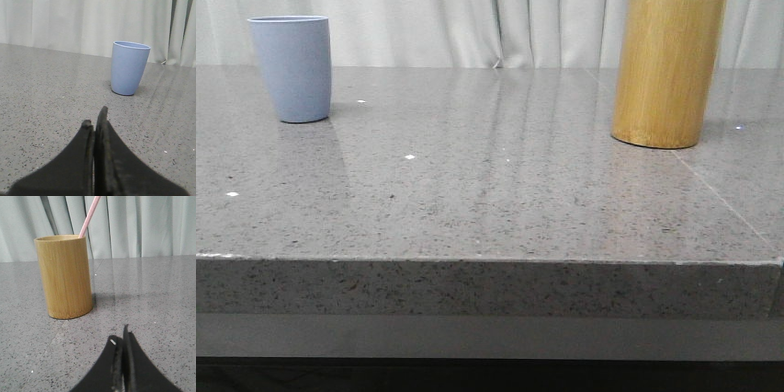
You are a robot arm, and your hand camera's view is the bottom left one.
1. lateral delta fingertips to the cylinder at (65, 275)
In cm, please.
left by 8.7
2. lateral delta fingertips to the chopstick at (90, 216)
In cm, please.
left by 4.8
3. How far forward of the tool tip is the cylinder at (65, 275), along the tool axis (cm)? Leave out the unit.
21.7
4. Forward gap along the tool axis between gripper tips and the chopstick at (90, 216) (cm)? Leave out the unit.
25.1
5. tell me up or down in the wrist image to point at the chopstick at (90, 216)
up
